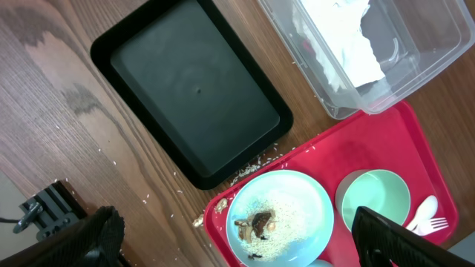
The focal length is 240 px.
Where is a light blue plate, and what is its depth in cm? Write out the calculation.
Location: (291, 182)
Endpoints: (226, 218), (333, 218)
Span in the image = 333 - 226 = 107 px
True span ~ 18.7 cm
Distance = focal length * true span / span in the image = 240 * 18.7 / 107 = 41.9 cm
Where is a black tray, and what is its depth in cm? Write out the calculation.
Location: (174, 60)
Endpoints: (142, 123), (243, 46)
Span in the image = sqrt((243 - 142)**2 + (123 - 46)**2) = 127 px
True span ~ 20.8 cm
Distance = focal length * true span / span in the image = 240 * 20.8 / 127 = 39.3 cm
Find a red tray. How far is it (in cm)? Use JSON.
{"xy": [372, 142], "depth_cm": 43.2}
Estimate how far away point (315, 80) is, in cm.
40.5
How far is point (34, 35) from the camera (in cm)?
36.6
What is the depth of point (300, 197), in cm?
42.3
